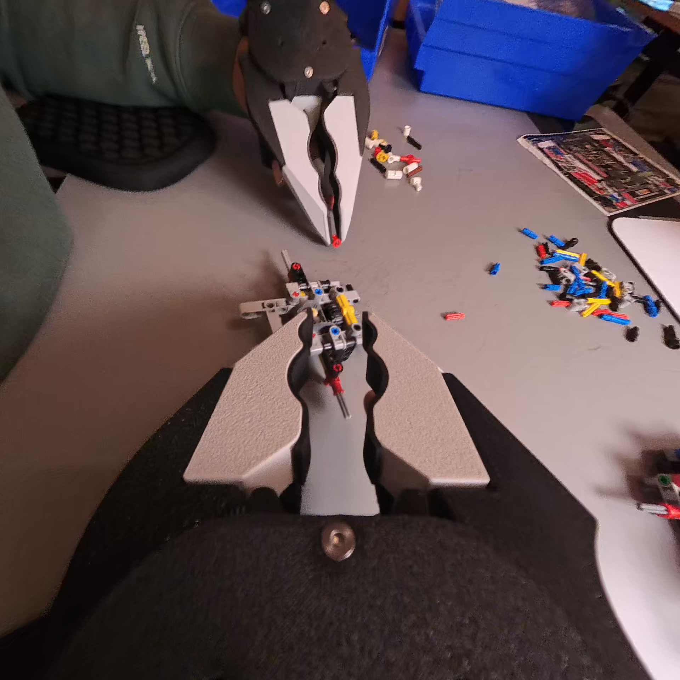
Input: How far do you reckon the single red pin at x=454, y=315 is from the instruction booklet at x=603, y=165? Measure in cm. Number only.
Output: 39.2
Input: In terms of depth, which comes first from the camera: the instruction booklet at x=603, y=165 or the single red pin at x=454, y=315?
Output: single red pin
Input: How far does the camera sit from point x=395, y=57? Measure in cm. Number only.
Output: 48.5
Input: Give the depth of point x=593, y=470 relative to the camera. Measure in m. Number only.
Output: 0.185
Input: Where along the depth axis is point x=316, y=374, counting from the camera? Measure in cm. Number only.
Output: 19.1
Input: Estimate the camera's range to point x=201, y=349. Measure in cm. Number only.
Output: 18.8
